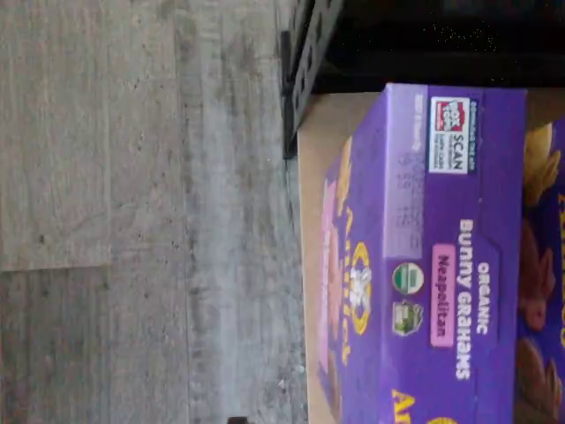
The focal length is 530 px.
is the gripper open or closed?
can't tell, the fingers aren't clearly in view
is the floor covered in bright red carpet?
no, the floor is grey and looks like wood planks.
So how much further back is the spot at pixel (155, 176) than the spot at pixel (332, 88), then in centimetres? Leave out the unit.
6.2
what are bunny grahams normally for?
eating as a snack
